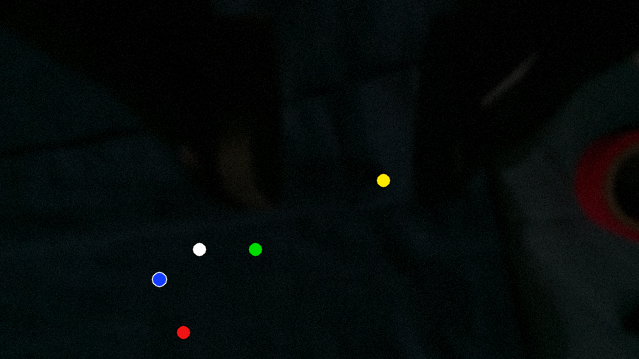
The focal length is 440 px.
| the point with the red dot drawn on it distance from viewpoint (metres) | 0.21 |
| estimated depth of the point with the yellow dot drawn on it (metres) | 0.19 |
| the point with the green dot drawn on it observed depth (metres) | 0.20 |
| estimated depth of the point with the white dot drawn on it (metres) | 0.20 |
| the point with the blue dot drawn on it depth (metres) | 0.20 |
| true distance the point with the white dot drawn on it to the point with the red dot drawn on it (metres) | 0.04 |
